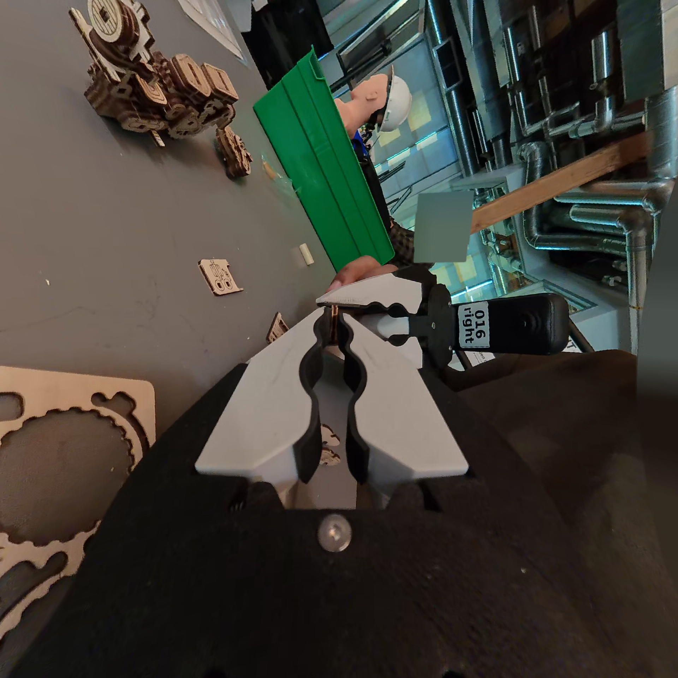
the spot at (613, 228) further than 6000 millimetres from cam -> no
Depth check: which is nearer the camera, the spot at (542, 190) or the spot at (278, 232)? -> the spot at (278, 232)
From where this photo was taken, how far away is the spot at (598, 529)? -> 202 millimetres
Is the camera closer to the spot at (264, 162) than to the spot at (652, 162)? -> yes
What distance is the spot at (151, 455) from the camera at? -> 67 millimetres
